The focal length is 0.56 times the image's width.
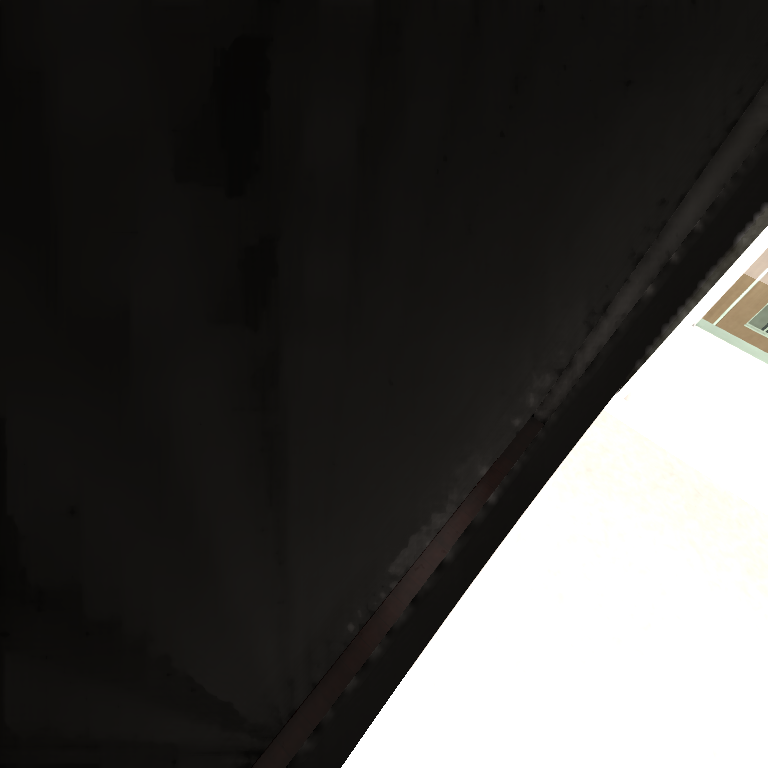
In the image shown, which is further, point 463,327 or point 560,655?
point 560,655

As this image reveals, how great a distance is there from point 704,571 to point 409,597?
601.67 inches

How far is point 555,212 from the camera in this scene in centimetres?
39.1

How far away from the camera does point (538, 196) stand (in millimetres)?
327

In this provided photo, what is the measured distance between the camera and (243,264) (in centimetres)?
13.8

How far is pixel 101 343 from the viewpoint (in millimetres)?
115

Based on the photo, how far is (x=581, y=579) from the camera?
41.500ft

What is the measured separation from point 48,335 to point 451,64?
0.155m

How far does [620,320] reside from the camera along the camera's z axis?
2326 millimetres

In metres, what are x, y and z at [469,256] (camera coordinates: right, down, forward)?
(0.055, -0.083, 0.289)

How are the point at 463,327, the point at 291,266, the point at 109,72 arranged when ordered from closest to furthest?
the point at 109,72, the point at 291,266, the point at 463,327

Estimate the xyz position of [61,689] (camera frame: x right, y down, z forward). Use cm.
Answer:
(-14.9, 14.1, 20.6)

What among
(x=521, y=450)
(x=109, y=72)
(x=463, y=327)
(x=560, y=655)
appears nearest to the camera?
(x=109, y=72)

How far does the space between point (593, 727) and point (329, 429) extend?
1389.6 cm

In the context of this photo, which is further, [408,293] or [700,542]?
[700,542]

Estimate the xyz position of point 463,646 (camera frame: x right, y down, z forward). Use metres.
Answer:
(1.988, 6.563, 11.145)

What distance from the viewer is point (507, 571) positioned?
12488mm

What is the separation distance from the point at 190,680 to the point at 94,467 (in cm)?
31.8

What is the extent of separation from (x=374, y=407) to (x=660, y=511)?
56.478ft

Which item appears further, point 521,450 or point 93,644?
point 521,450

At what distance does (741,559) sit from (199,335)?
1840.0 cm

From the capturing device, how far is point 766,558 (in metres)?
13.917

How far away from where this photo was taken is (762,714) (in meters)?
11.156
